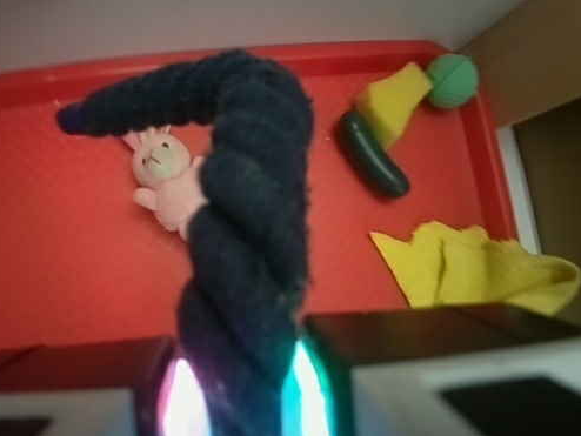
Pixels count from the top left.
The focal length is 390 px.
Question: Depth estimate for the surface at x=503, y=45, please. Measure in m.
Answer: 0.299 meters

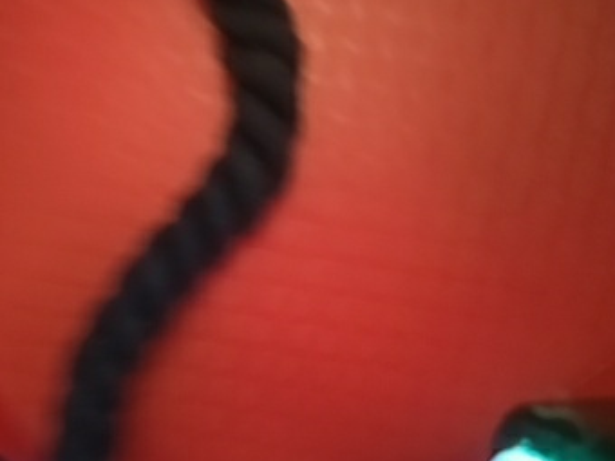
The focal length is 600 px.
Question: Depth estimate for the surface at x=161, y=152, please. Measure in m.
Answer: 0.143 meters

